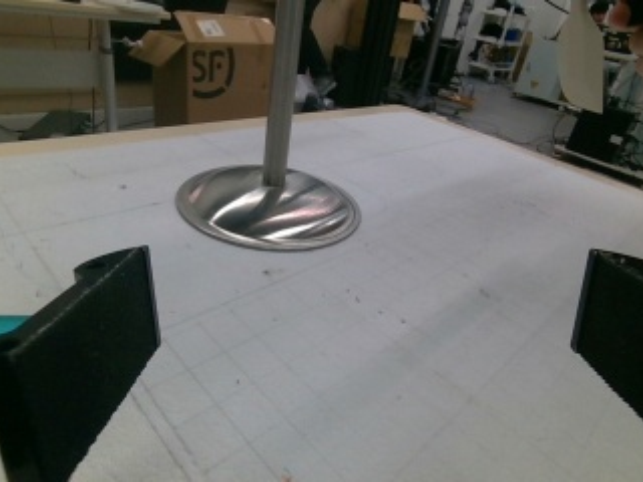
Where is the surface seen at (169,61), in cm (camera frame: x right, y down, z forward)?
(-60.5, -71.7, 173.2)

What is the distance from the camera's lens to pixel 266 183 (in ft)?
1.21

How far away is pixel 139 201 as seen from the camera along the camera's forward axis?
13.17 inches

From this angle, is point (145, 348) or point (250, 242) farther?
point (250, 242)

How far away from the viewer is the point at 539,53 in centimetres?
375.1

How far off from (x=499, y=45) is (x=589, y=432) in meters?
4.33

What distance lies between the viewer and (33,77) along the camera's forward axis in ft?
5.33

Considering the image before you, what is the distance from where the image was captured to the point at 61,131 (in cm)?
193.2

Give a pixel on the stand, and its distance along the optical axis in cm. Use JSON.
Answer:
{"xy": [284, 91], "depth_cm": 32.0}

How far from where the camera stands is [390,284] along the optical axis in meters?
0.29

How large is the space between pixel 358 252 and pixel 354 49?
2.27 metres

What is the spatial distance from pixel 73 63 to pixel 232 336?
184.8cm

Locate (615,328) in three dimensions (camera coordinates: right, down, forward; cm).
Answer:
(5.1, 1.5, 7.5)

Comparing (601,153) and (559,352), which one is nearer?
(559,352)

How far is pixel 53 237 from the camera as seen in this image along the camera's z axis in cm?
27.8

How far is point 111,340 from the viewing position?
0.253ft

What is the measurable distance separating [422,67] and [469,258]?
3336 mm

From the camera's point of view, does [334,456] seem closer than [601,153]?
Yes
